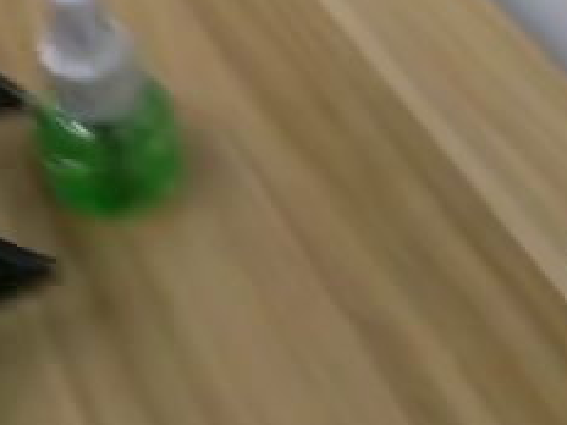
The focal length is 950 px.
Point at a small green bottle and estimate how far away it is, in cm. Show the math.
Location: (111, 145)
Endpoints: (44, 104), (153, 79)
Span in pixels = √((153 - 44)² + (104 - 79)²) = 112 px
Real span ≈ 3.7 cm
Depth = focal length · real span / span in pixels = 950 · 3.7 / 112 = 31.4 cm
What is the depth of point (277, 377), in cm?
29.1
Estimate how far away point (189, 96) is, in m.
0.370
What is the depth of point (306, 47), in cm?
38.1
